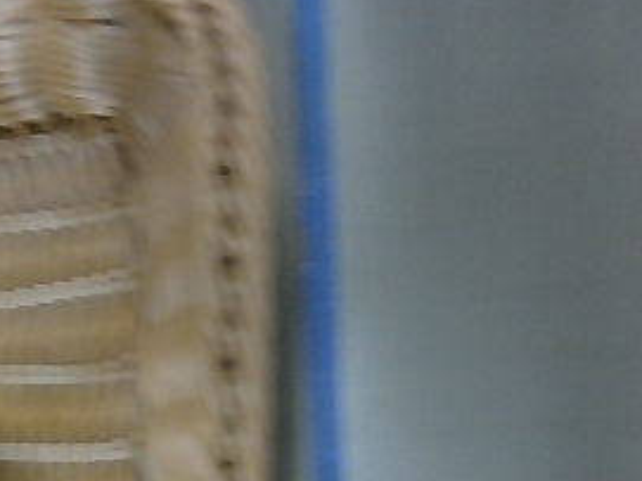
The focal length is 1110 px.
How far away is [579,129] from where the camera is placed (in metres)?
0.322

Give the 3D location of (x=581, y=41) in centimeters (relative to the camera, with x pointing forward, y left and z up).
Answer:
(32.2, -7.2, 5.5)

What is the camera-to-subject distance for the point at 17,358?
311 mm

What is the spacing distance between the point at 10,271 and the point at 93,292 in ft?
0.081

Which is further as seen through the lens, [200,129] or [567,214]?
[567,214]

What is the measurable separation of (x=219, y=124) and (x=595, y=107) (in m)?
0.117

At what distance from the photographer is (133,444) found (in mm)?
310

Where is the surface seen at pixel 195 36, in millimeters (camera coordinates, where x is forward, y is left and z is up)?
(260, 29, 47)

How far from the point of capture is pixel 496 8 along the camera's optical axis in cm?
32.1

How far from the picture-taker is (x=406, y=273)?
0.320m

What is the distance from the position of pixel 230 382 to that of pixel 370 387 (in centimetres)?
7.3

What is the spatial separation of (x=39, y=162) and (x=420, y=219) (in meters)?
0.110

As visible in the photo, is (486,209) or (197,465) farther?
(486,209)

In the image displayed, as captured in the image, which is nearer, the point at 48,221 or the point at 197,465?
the point at 197,465

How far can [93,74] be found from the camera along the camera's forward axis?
288mm

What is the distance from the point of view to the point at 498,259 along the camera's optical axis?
321mm

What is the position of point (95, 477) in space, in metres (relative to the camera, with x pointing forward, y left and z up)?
(0.310, 0.064, -0.068)

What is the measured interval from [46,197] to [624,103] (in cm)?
16.5

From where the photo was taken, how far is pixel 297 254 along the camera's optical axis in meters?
0.318

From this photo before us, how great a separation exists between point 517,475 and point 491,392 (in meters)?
0.025

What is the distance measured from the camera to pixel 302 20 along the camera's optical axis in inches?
12.54
